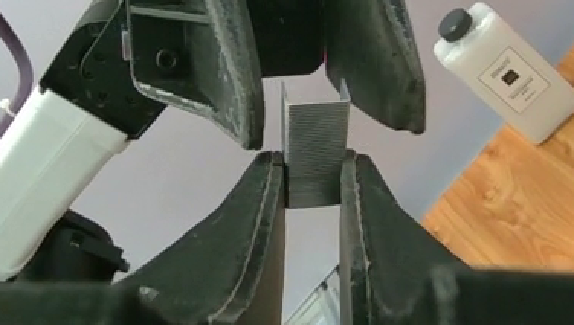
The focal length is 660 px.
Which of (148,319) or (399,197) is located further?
(399,197)

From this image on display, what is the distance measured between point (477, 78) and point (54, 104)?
461 millimetres

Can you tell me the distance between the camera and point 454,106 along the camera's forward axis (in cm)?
83.6

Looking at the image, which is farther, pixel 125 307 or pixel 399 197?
pixel 399 197

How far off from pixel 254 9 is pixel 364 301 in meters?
0.150

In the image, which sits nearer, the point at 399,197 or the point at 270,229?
the point at 270,229

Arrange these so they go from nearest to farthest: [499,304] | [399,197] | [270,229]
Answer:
[499,304] < [270,229] < [399,197]

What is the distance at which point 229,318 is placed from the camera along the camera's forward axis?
62mm

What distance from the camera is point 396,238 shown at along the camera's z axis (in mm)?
94

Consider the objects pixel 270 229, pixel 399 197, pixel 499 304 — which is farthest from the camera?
pixel 399 197

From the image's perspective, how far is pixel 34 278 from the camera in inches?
18.94

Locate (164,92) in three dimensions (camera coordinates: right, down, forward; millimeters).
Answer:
(-34, -20, 185)

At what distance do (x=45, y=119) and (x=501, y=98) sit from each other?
0.491 metres

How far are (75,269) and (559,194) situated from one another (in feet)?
1.531

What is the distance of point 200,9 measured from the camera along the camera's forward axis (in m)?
0.176

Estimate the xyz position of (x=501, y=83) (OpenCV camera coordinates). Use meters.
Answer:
(0.225, -0.084, 0.674)

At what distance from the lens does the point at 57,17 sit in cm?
70.0

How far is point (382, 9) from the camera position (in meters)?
0.150

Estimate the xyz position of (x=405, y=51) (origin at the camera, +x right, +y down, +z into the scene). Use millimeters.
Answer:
(26, -25, 144)

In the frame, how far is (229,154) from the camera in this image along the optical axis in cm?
80.7

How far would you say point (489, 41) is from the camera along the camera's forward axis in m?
0.648

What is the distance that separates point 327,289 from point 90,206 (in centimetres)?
32.4

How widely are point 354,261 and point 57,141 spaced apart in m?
0.306
